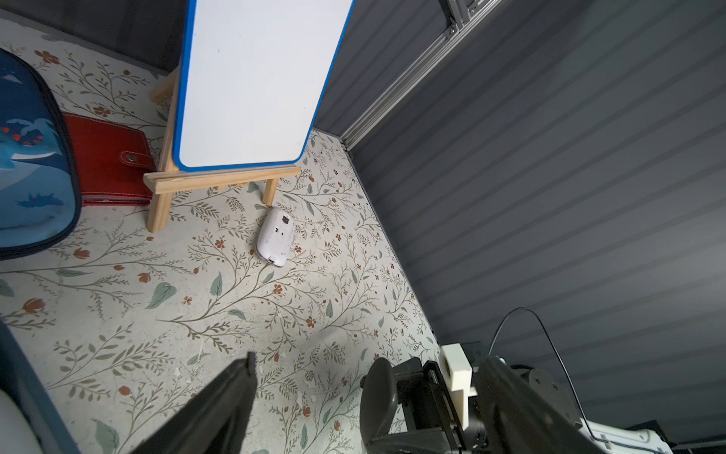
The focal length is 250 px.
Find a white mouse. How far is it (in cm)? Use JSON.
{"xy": [278, 226], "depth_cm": 42.9}
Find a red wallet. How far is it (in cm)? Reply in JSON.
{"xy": [114, 161], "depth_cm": 29.8}
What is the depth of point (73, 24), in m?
0.36
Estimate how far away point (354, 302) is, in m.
0.52
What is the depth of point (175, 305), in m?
0.29
